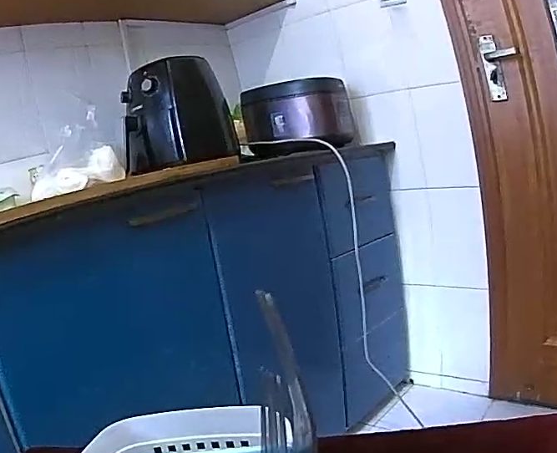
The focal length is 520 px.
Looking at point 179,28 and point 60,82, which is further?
point 179,28

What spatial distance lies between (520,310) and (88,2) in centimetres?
142.0

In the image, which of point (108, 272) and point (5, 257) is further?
point (108, 272)

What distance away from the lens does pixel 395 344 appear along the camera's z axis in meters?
1.541

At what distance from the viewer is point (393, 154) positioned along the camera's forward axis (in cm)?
153.5

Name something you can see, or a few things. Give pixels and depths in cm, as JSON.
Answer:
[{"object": "white slotted basket", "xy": [173, 435], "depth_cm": 30.3}]

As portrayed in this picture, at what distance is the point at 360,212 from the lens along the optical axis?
138.8cm

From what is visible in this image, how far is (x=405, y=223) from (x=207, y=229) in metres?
0.798

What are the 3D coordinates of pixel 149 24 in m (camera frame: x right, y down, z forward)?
(-0.373, -0.662, 1.519)

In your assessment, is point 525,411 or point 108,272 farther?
point 525,411

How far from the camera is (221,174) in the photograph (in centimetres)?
98.5

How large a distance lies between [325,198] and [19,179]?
0.755 m

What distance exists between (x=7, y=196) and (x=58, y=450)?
772 millimetres

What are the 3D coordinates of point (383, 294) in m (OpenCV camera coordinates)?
(0.311, 0.188, 1.479)

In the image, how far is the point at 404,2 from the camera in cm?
139.0

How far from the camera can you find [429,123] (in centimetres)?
144.6

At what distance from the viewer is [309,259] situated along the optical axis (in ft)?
3.954

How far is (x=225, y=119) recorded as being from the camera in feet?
4.109
